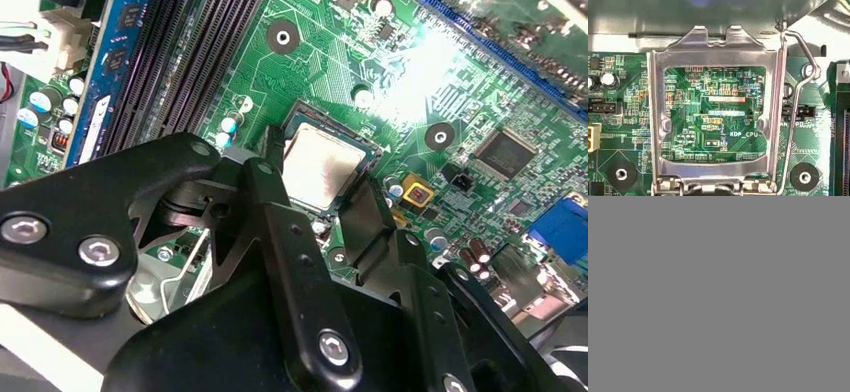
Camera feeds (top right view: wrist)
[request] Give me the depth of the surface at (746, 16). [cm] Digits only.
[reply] 13.1
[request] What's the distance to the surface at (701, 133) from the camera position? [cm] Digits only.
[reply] 16.3
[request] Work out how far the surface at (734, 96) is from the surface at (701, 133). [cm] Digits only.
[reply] 2.0
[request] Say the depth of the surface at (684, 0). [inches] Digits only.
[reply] 4.3
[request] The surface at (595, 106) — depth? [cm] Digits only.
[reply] 15.6
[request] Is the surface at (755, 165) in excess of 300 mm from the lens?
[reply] Nope
